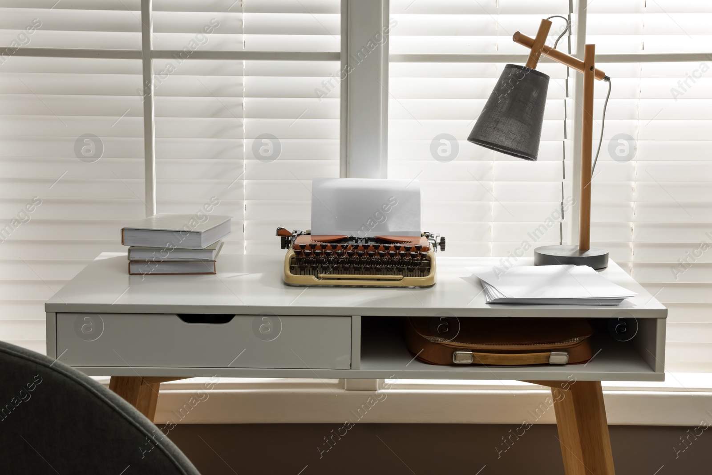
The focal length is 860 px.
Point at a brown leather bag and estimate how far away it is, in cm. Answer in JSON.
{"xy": [498, 339], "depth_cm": 158.0}
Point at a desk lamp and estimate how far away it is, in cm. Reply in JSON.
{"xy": [525, 130], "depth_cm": 169.3}
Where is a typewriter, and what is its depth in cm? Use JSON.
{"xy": [359, 259], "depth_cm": 166.1}
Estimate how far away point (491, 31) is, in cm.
198.8
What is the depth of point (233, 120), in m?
2.004
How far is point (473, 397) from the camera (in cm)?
207.6
